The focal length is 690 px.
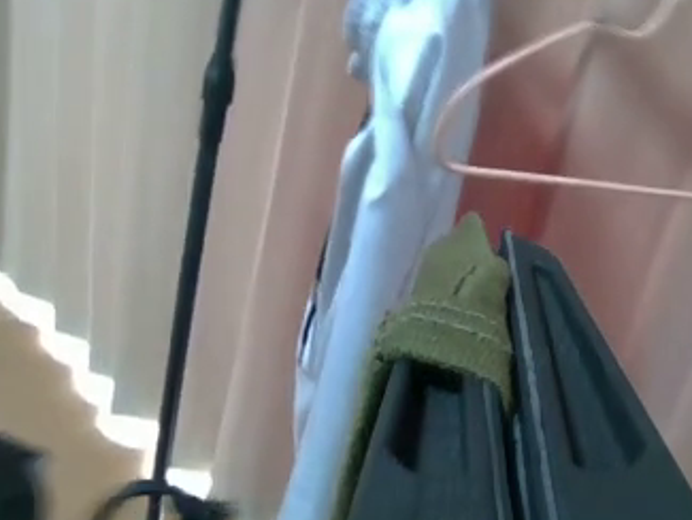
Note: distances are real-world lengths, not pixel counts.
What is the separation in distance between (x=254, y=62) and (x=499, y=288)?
75.5 centimetres

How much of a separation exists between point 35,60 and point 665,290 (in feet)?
3.183

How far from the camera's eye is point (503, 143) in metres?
0.636

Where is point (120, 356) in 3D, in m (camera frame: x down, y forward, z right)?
(0.153, 1.122, -0.346)

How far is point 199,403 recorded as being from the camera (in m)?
1.064

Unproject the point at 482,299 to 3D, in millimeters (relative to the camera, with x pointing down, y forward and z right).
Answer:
(6, 110, 22)

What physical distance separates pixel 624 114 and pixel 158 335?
2.491 feet

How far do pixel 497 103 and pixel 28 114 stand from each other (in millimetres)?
819

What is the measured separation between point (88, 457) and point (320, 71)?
2.708 ft

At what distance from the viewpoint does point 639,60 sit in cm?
52.5

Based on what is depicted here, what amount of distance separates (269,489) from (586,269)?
0.613m

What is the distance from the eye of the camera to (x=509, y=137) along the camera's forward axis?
0.629 metres

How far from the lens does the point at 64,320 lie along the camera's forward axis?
4.063 feet

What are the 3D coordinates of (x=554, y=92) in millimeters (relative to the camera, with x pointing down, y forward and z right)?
(-146, 585, 183)

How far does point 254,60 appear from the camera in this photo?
819 mm

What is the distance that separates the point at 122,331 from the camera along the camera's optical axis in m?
1.089

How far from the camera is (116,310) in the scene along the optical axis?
1.089 m

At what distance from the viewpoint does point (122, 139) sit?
98.1 centimetres
